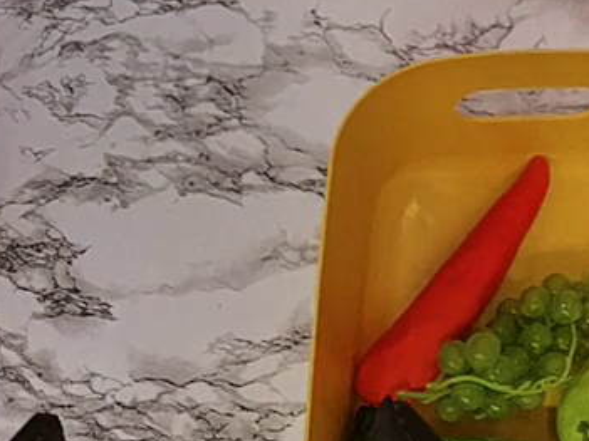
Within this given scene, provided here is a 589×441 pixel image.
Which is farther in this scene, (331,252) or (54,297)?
(54,297)

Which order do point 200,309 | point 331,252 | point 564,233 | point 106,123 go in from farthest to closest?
point 106,123 → point 200,309 → point 564,233 → point 331,252

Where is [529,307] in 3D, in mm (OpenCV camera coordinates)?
(132, 51, 307)

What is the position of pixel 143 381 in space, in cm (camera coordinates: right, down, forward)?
(-10.0, 11.2, 37.8)

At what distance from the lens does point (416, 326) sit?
1.014 feet

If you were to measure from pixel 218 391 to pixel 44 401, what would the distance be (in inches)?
5.42

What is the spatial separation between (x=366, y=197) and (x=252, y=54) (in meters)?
0.155

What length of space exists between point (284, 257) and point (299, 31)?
16.4cm

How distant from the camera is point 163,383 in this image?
1.232ft

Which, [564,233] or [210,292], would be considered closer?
[564,233]

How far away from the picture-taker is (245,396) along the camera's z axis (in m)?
0.363

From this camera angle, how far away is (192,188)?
400mm

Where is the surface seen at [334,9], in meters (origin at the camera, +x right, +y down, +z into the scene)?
(0.032, -0.153, 0.405)

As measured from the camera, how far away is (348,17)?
0.402m

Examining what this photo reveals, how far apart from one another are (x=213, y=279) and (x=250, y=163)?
0.082 metres

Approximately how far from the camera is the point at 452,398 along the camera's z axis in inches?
11.55

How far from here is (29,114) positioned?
44.5cm

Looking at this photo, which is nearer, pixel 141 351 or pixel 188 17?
pixel 141 351

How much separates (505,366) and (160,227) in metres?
0.245

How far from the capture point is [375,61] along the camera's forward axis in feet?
1.279

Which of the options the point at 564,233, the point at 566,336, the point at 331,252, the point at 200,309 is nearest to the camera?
the point at 331,252

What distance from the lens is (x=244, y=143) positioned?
0.399 m

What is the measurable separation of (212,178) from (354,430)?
19.4cm
